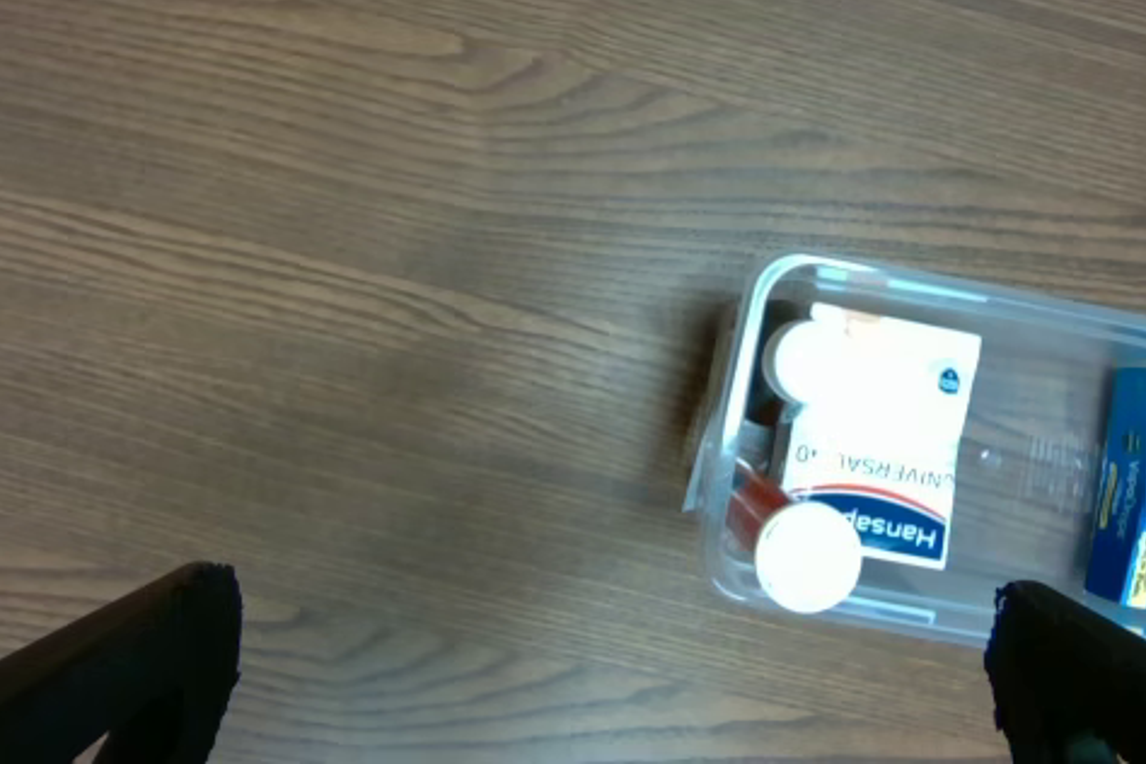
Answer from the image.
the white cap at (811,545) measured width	33mm
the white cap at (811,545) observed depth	245mm
